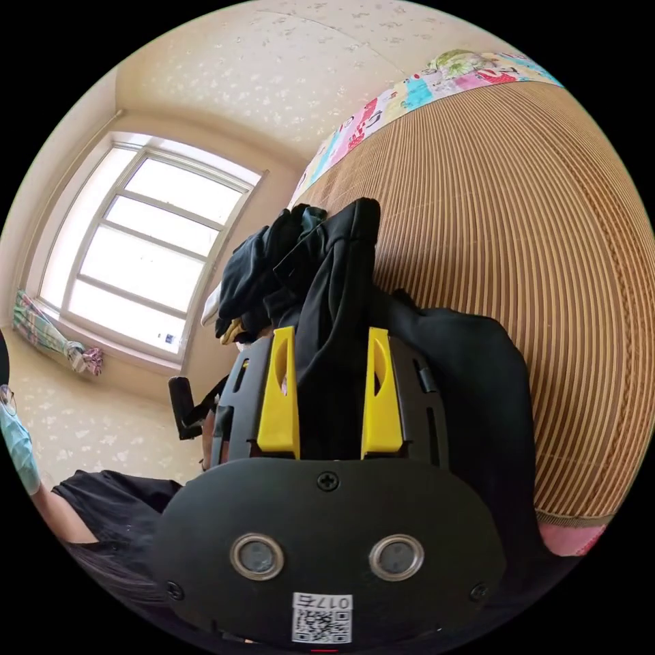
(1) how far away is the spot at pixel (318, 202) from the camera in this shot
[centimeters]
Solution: approximately 61.8 centimeters
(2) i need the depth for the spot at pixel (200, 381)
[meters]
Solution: approximately 1.419 meters
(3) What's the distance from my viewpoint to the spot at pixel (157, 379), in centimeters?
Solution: approximately 119.3 centimeters
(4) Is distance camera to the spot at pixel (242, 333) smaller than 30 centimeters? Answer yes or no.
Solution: no
